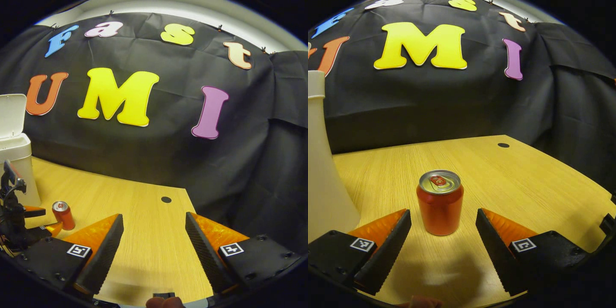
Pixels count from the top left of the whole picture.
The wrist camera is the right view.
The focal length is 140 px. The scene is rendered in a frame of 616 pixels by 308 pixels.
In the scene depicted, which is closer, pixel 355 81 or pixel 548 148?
pixel 355 81

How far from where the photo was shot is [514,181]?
0.34 metres

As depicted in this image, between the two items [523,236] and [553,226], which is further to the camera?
[553,226]

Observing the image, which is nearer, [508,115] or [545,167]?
[545,167]

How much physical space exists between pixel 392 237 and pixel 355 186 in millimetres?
291

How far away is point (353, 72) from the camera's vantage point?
273mm

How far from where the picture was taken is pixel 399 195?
10.55 inches

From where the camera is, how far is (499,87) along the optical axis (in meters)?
0.55

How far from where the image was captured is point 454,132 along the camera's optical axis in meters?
0.58

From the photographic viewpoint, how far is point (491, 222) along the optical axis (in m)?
0.11

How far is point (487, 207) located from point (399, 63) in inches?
21.61

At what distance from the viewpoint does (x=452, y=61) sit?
412mm

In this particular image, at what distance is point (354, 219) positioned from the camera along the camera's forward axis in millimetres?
162

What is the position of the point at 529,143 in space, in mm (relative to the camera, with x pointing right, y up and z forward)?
(424, 79, 780)

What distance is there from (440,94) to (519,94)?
42.7 centimetres

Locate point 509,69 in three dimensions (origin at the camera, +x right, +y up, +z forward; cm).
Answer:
(24.5, 46.7, 51.9)

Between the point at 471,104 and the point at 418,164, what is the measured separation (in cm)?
34.7
